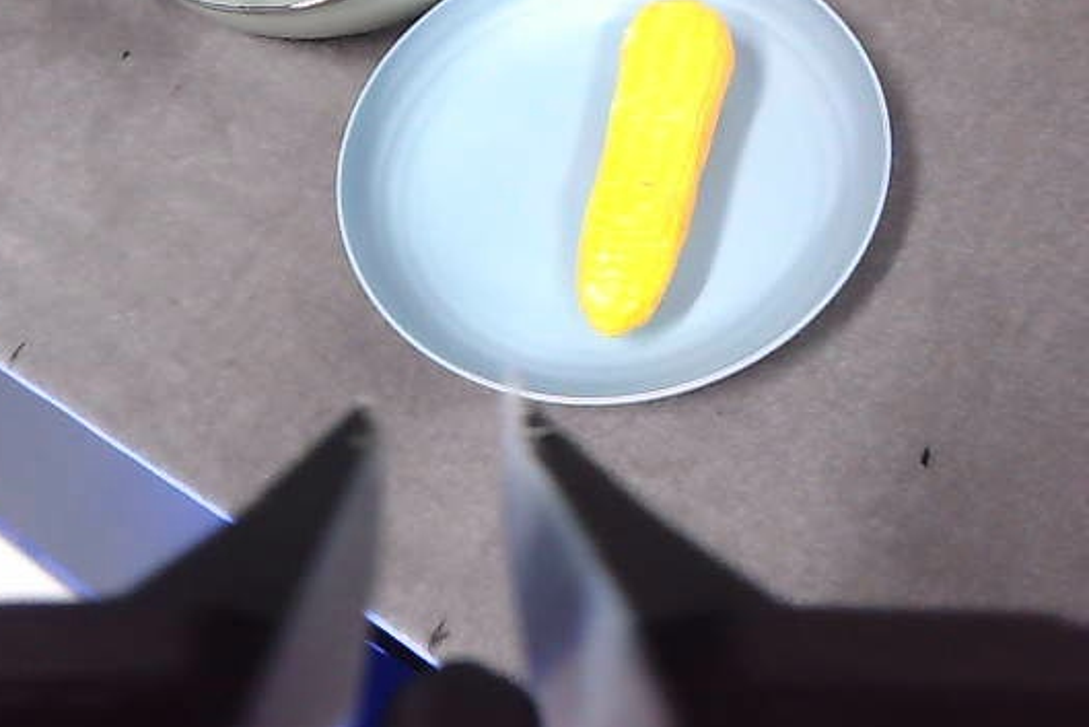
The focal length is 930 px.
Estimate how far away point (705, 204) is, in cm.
34.1
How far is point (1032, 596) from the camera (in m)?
0.263
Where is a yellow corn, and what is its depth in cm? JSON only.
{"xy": [674, 71], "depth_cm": 32.9}
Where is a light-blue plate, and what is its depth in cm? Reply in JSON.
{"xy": [474, 134], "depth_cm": 38.2}
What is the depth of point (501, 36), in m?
0.397
